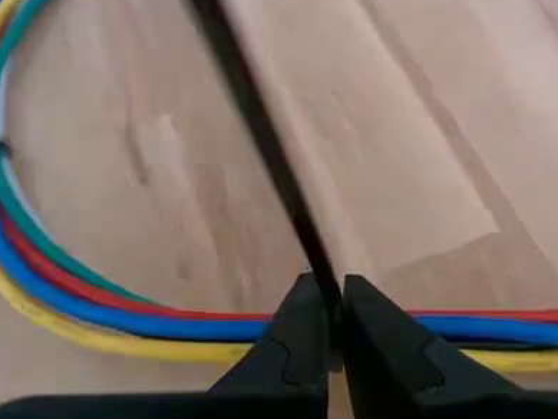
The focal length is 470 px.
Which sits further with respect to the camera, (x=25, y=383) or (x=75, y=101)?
(x=75, y=101)

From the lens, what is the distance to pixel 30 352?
0.393 ft

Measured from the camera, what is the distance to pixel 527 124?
147mm

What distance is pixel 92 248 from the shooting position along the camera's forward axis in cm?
13.1

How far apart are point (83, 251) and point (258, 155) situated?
57mm

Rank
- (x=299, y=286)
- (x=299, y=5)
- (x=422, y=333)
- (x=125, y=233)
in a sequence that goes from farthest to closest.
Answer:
(x=299, y=5) → (x=125, y=233) → (x=299, y=286) → (x=422, y=333)

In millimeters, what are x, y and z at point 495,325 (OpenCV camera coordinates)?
(51, 27, 108)

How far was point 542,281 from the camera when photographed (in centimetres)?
12.8

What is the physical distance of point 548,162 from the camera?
0.142m

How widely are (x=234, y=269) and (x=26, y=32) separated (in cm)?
11.1

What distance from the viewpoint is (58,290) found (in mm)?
119

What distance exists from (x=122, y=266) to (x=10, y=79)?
0.250 ft

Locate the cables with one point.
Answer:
(42, 267)

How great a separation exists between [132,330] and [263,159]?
6.2 centimetres

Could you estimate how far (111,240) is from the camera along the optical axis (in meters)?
0.132

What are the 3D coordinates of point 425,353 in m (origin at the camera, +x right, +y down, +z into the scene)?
(0.022, 0.021, 0.067)

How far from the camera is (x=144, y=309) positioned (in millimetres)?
117

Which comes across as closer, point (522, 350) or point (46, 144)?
point (522, 350)

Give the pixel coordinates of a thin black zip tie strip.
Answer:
[256,128]
